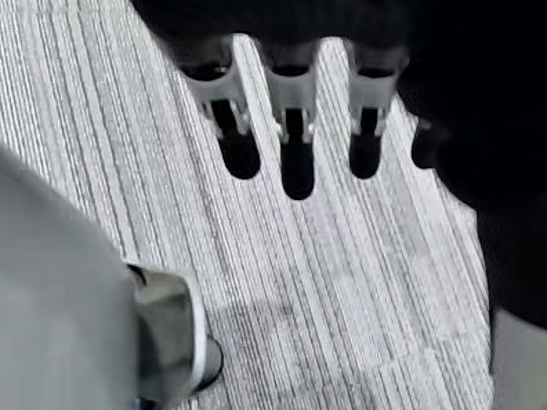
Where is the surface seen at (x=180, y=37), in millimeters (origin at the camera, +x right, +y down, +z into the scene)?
(-17, -32, 91)

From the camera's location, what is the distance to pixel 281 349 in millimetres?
424

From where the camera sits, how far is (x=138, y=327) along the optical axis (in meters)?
0.144

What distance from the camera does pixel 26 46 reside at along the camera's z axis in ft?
1.611

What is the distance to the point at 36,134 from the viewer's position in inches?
18.04

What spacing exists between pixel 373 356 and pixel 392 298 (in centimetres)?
7.3

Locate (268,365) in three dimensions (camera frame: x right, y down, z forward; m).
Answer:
(-0.005, 0.164, 0.417)

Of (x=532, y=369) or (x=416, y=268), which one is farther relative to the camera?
(x=416, y=268)

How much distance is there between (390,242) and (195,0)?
457 millimetres

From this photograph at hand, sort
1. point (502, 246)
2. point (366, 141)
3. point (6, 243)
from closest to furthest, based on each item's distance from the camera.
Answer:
point (502, 246)
point (6, 243)
point (366, 141)

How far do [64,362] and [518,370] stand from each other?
0.336 feet

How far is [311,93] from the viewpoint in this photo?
145mm

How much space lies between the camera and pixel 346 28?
0.071 meters

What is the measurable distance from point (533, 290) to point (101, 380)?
113mm

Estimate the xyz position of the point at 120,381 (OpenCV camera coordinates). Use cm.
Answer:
(-4.5, 5.3, 12.8)

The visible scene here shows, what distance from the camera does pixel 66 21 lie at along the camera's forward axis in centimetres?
51.1

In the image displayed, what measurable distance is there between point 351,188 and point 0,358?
45.2cm

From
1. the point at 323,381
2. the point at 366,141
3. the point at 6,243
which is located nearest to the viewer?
the point at 6,243

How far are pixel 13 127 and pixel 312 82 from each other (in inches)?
16.08

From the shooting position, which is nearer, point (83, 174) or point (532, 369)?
point (532, 369)

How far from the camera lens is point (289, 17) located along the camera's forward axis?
7.3 centimetres

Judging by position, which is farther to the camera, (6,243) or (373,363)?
(373,363)

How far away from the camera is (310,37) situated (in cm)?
7.7
